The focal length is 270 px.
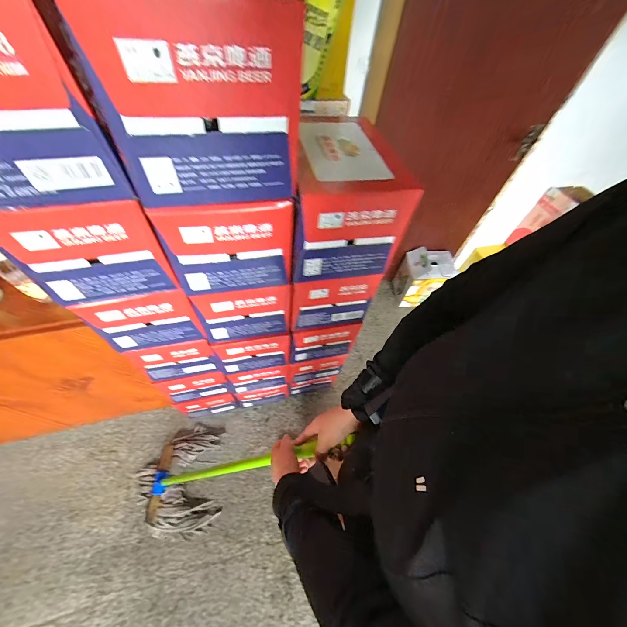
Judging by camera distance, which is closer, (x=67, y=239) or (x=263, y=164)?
(x=263, y=164)

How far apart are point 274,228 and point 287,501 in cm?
45.2

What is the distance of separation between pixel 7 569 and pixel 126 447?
1.630 ft

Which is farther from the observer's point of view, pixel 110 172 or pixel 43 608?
pixel 43 608

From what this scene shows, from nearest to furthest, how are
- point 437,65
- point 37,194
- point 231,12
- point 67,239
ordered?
1. point 231,12
2. point 37,194
3. point 67,239
4. point 437,65

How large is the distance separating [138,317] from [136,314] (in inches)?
0.64

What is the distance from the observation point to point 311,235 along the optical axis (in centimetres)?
53.8

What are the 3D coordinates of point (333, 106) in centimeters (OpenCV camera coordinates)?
(5.5, -55.9, 73.4)

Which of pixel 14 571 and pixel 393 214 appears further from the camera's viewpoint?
pixel 14 571

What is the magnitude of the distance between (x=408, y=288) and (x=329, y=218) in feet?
4.293

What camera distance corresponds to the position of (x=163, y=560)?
1.060 metres

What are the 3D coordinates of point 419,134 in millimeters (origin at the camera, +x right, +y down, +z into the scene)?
(412, -697, 1057)

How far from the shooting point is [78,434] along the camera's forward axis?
1267 mm

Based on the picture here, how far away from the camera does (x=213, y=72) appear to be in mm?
305

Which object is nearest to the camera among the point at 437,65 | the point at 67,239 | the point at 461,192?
the point at 67,239

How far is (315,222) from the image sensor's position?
514mm

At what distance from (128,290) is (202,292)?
14.9 centimetres

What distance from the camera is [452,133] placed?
1.068 m

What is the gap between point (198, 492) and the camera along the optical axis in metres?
1.172

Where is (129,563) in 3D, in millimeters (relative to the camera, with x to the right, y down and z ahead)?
(-709, 963, 1050)

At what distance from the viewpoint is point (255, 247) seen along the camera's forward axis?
0.528 metres

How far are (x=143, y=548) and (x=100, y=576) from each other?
0.154 metres

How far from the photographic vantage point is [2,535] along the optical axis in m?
1.063
